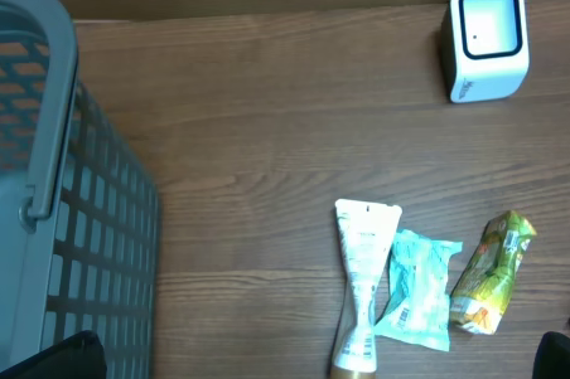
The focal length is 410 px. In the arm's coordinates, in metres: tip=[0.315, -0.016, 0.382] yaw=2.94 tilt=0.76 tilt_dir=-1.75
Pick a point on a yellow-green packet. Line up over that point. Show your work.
Yellow-green packet: at (482, 291)
Spot straight below the gripper: (315, 340)
Offset right in the picture: about 0.173 m
Offset up in the picture: about 0.050 m
Picture right, in the arm's axes = (cos(yaw), sin(yaw)) = (cos(2.94), sin(2.94)) = (-0.980, 0.200)
Picture up, in the arm's axes = (-sin(yaw), cos(yaw)) = (-0.200, -0.980)
Move = offset right * picture right + offset up * picture up = 0.173 * (-0.980, 0.200) + 0.050 * (-0.200, -0.980) = (-0.180, -0.014) m
New position = tip + move = (0.315, -0.016) + (-0.180, -0.014) = (0.135, -0.030) m
Distance to move = sqrt((-0.180)^2 + (-0.014)^2) = 0.181 m
Lined up before moving (within 0.02 m)? 0.181 >= 0.02, so no
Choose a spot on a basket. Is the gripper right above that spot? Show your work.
Basket: at (34, 200)
Spot straight below the gripper: (315, 340)
Offset right in the picture: about -0.157 m
Offset up in the picture: about 0.075 m
Picture right, in the arm's axes = (cos(yaw), sin(yaw)) = (cos(2.94), sin(2.94)) = (-0.980, 0.200)
Picture up, in the arm's axes = (-sin(yaw), cos(yaw)) = (-0.200, -0.980)
Move = offset right * picture right + offset up * picture up = -0.157 * (-0.980, 0.200) + 0.075 * (-0.200, -0.980) = (0.139, -0.105) m
New position = tip + move = (0.315, -0.016) + (0.139, -0.105) = (0.454, -0.121) m
Distance to move = sqrt(0.139^2 + (-0.105)^2) = 0.174 m
Lined up (within 0.02 m)? 0.174 >= 0.02, so no
